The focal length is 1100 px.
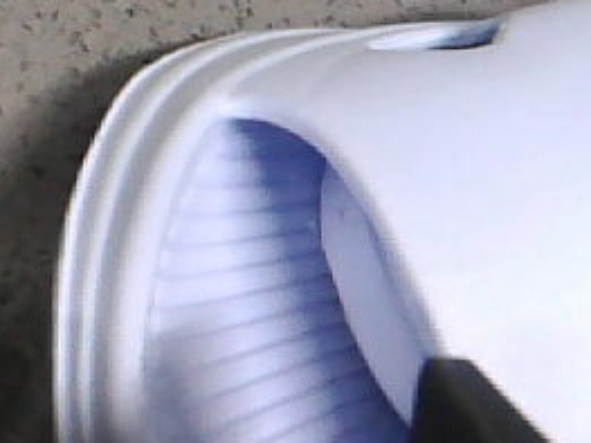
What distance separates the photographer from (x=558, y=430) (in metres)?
0.153

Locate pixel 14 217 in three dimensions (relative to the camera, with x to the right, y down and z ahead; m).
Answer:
(-0.043, -0.001, 0.167)

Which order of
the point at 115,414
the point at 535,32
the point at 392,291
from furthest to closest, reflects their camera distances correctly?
1. the point at 535,32
2. the point at 392,291
3. the point at 115,414

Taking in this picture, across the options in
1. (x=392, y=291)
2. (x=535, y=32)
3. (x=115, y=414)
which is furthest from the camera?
(x=535, y=32)

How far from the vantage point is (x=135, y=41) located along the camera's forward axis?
18.8 centimetres

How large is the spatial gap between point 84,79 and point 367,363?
6.5 centimetres

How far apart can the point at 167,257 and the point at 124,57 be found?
52mm

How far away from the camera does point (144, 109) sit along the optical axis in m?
0.151

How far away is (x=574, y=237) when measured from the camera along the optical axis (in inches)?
6.34

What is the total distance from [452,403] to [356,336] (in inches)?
2.31

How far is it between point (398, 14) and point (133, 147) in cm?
10.3

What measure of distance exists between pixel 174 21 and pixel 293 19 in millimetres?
28

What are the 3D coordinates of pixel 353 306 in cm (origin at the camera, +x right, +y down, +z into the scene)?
(0.8, 1.2, 16.2)

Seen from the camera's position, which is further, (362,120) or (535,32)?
(535,32)

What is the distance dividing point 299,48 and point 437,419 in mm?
76

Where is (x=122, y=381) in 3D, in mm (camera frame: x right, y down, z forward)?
(-21, 19, 134)

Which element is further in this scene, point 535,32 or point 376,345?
point 535,32

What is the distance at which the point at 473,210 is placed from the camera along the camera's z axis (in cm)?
15.4

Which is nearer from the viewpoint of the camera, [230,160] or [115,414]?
[115,414]

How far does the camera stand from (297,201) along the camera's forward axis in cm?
16.5

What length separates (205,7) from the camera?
0.200 metres

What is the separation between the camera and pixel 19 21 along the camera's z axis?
0.574 ft

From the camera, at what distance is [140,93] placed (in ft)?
0.506
